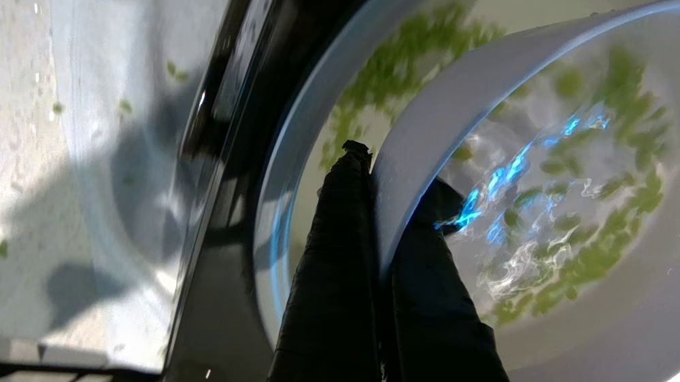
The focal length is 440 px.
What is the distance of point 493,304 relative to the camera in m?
0.18

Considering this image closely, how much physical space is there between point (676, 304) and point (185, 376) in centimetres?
19.3

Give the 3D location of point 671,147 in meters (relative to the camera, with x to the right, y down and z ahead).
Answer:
(0.115, -0.015, 0.154)

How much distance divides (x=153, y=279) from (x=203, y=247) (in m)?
0.19

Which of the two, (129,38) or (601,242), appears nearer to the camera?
(601,242)

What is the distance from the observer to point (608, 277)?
17.2 centimetres

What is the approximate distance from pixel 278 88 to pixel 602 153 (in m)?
0.12

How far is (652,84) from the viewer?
143mm

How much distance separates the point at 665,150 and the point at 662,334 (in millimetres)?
65

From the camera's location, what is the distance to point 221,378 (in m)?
0.19

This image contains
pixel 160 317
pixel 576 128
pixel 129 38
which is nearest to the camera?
pixel 576 128

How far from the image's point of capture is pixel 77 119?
0.879 ft

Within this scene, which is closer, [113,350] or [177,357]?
[177,357]

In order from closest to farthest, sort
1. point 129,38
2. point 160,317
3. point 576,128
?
point 576,128
point 129,38
point 160,317

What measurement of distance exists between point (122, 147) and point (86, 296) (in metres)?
0.12

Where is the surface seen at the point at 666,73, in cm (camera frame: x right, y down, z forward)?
(10.1, -3.6, 13.8)

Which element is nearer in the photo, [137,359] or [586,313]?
[586,313]

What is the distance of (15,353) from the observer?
1.046 feet

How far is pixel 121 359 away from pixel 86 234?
4.61 inches

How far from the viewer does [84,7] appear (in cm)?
24.6

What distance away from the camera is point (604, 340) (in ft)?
0.54

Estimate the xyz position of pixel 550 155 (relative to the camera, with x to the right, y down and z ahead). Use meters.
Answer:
(0.075, -0.012, 0.160)

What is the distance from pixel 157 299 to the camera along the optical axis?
33.3 centimetres
